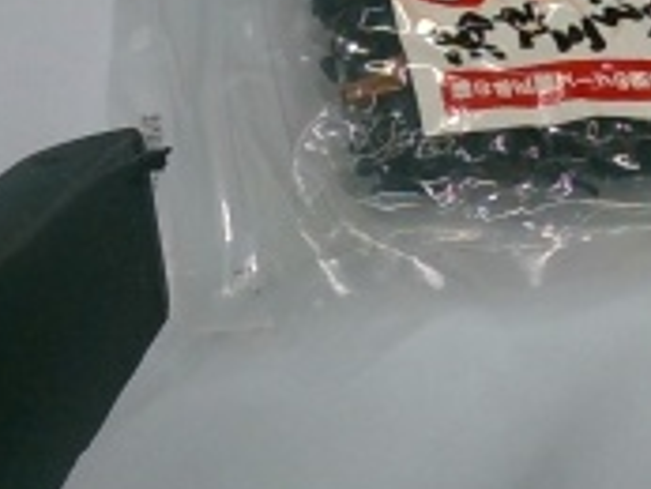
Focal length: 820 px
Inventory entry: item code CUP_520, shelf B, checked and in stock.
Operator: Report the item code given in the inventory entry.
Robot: The item code in the inventory entry is CUP_520.
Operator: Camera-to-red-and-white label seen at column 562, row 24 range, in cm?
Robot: 21.7 cm.
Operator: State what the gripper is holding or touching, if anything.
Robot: Possibly the clear plastic's edge
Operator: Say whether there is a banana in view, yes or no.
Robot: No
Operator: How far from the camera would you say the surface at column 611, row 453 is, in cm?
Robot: About 17.1 cm.
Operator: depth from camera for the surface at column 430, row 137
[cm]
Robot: 19.9 cm or so.
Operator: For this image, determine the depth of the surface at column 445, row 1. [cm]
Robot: Maybe 22.3 cm.
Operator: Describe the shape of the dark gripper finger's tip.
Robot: The dark gripper finger has an angular, wedge-like tip with a flat end.
